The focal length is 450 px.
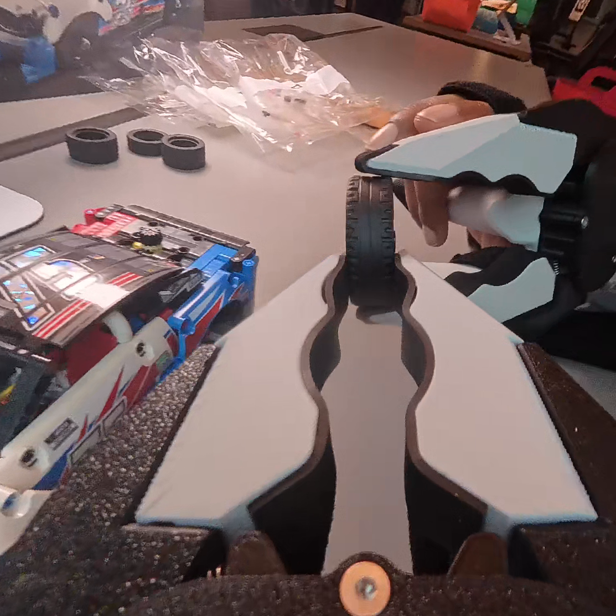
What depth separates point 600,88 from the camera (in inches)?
49.99

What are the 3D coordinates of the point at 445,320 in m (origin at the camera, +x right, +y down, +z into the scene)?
(0.033, 0.003, 0.099)

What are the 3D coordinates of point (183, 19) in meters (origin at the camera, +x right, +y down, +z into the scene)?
(-0.165, -0.412, 0.669)

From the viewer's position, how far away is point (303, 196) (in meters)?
0.484

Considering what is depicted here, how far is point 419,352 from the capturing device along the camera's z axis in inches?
3.92

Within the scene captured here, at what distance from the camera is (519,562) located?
5.8 cm

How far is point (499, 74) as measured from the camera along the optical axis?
119.0 centimetres

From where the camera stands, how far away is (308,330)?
3.97 inches

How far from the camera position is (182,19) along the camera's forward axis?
0.669m

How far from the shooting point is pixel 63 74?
1.947 feet

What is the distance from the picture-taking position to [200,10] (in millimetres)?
681

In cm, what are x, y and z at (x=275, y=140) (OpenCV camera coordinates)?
(-2.9, -19.6, 52.8)
